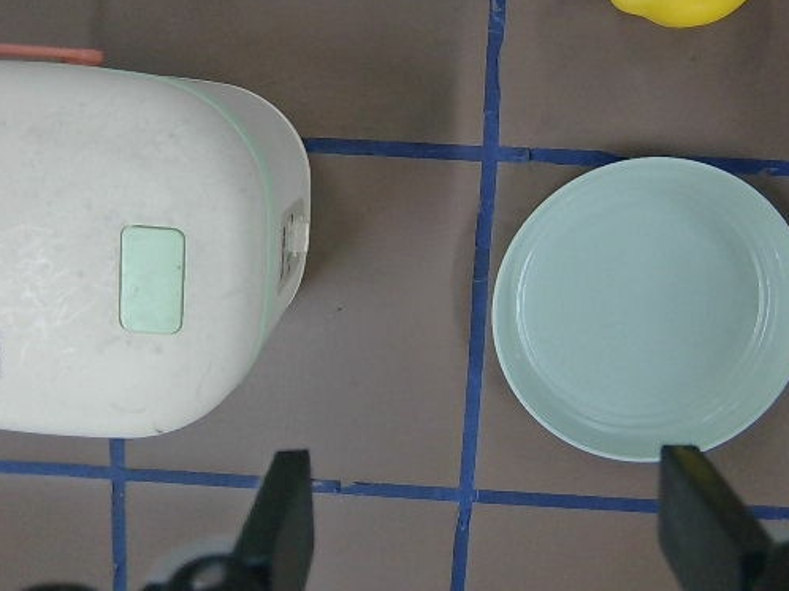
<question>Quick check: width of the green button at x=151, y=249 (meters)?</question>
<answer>0.025 m.</answer>
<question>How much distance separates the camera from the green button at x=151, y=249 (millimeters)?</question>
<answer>300 mm.</answer>
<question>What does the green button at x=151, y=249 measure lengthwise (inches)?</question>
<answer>1.7 in.</answer>
